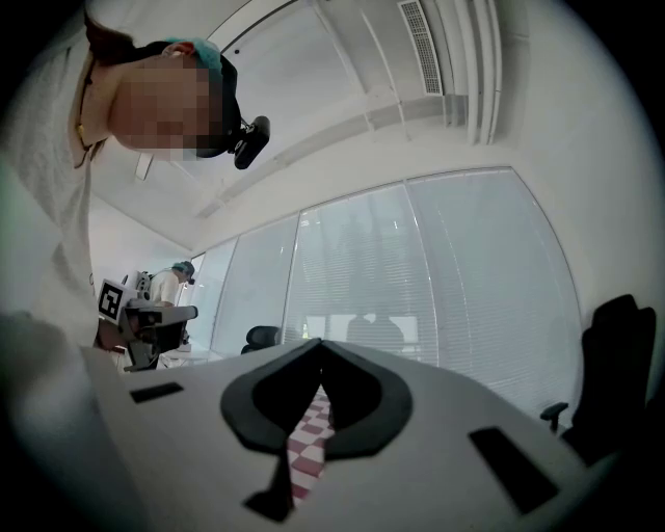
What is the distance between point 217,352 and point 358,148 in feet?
9.749

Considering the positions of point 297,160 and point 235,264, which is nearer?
point 235,264

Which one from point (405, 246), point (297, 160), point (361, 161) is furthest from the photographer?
point (297, 160)

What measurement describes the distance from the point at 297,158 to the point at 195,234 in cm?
303.7

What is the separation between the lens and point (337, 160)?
5.795 feet

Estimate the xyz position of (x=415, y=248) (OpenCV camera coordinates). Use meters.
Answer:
(0.614, -0.109, 0.987)

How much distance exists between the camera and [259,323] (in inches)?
51.93

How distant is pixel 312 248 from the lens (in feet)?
4.564

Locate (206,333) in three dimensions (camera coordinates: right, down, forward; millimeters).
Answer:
(-1548, 887, 1647)

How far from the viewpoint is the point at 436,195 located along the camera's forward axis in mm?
1043

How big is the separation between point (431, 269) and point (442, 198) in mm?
612

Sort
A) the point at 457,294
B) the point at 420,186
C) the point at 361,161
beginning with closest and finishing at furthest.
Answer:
the point at 457,294, the point at 420,186, the point at 361,161

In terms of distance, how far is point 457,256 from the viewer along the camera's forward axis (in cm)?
83.6

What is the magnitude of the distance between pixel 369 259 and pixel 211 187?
3201mm

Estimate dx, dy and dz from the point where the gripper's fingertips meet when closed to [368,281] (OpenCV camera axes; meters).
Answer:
(0.301, 0.060, 0.950)

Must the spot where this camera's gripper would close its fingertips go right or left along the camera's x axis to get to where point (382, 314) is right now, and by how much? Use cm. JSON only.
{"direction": "right", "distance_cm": 36.7}

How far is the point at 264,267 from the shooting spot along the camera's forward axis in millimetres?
1578

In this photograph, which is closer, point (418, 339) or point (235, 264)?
point (418, 339)

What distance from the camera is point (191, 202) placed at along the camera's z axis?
269.4cm

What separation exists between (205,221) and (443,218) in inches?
183.33

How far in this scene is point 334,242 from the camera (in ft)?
4.300

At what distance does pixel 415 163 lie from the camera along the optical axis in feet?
4.074

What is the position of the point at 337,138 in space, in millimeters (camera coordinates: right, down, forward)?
(163, -1789, 1868)

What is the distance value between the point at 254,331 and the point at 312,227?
1073 millimetres

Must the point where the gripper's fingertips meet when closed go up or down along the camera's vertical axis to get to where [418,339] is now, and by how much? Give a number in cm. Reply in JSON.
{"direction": "down", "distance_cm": 38.0}

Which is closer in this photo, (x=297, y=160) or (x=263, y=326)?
(x=263, y=326)

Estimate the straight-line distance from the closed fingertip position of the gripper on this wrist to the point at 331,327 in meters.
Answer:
1.013
